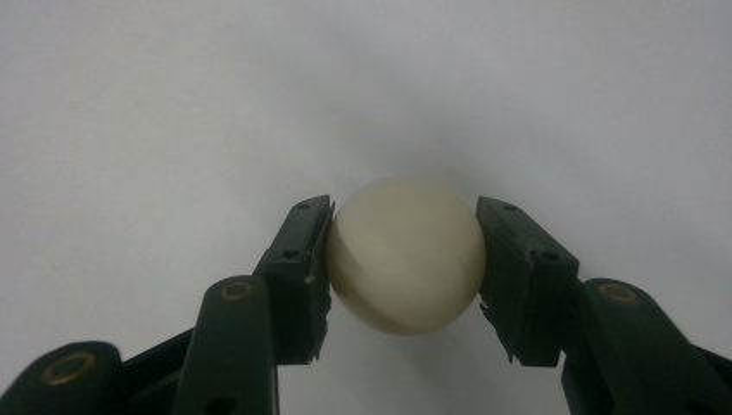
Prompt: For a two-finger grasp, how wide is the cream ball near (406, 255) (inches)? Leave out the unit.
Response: 1.5

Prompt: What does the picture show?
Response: A dark two-jawed gripper holds a smooth cream-coloured ball over a pale surface.

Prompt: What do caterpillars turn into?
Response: Butterflies or moths

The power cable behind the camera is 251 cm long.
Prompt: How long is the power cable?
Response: The power cable is 251 cm long.

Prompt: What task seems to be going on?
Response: Gripping a ball

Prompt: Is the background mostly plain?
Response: Yes, the background is mostly plain.

